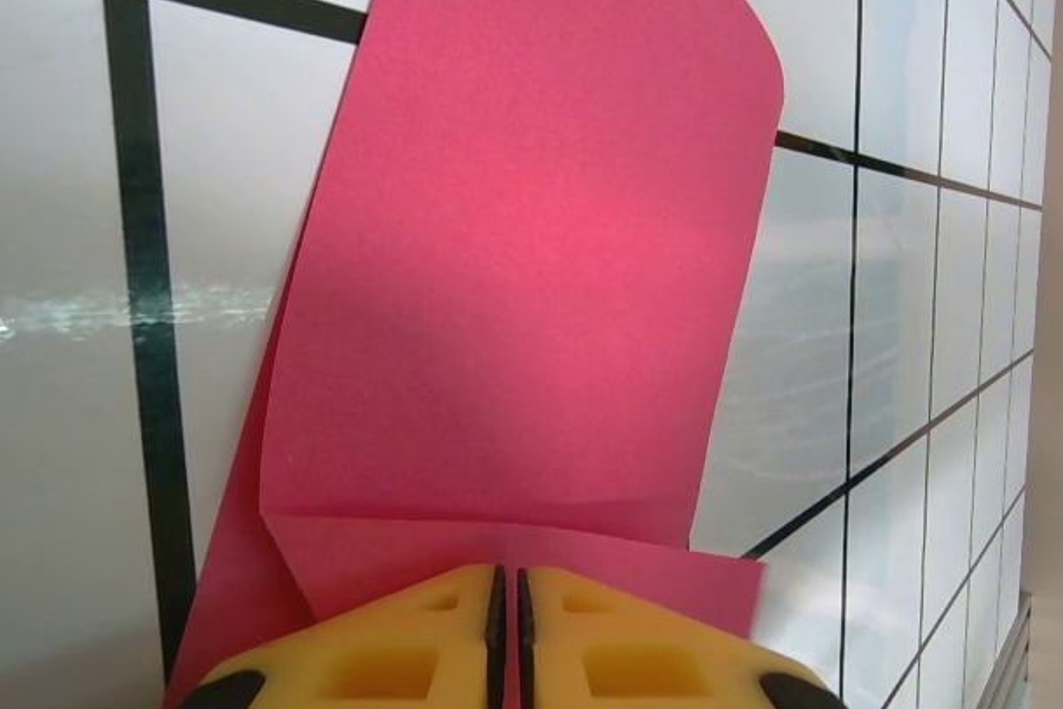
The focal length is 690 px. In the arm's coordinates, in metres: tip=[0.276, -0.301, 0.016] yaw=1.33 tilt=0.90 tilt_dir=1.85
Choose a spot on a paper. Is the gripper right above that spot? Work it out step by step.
Paper: pixel (494, 360)
Going straight down, the gripper lands at: (470, 582)
Offset right in the picture ≈ 0.004 m
Offset up in the picture ≈ 0.032 m
Picture right, in the arm's axes = (cos(yaw), sin(yaw)) = (cos(1.33), sin(1.33)) = (0.238, 0.971)
Picture up, in the arm's axes = (-sin(yaw), cos(yaw)) = (-0.971, 0.238)
Move = offset right * picture right + offset up * picture up = 0.004 * (0.238, 0.971) + 0.032 * (-0.971, 0.238) = (-0.030, 0.011) m
Target = tip + move = (0.276, -0.301) + (-0.030, 0.011) = (0.246, -0.290) m
Length of the move = sqrt((-0.030)^2 + 0.011^2) = 0.032 m
Lined up (within 0.02 m)? 0.032 >= 0.02, so no
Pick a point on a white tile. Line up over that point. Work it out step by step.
White tile: pixel (777, 437)
Going straight down, the gripper lands at: (470, 582)
Offset right in the picture ≈ 0.106 m
Offset up in the picture ≈ 0.006 m
Picture right, in the arm's axes = (cos(yaw), sin(yaw)) = (cos(1.33), sin(1.33)) = (0.238, 0.971)
Picture up, in the arm's axes = (-sin(yaw), cos(yaw)) = (-0.971, 0.238)
Move = offset right * picture right + offset up * picture up = 0.106 * (0.238, 0.971) + 0.006 * (-0.971, 0.238) = (0.019, 0.104) m
Target = tip + move = (0.276, -0.301) + (0.019, 0.104) = (0.295, -0.197) m
Length of the move = sqrt(0.019^2 + 0.104^2) = 0.106 m
Lined up to begin with (within 0.02 m)? 0.106 >= 0.02, so no
